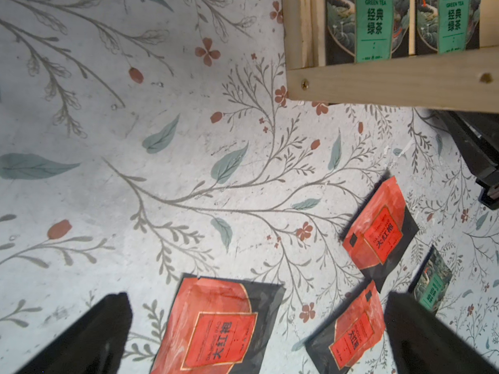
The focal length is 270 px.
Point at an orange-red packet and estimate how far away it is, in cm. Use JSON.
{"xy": [336, 347], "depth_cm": 25.5}
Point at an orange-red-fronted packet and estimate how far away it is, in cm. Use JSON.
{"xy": [223, 313], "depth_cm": 19.2}
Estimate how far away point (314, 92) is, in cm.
16.5
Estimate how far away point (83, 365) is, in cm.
7.3
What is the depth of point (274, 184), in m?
0.197
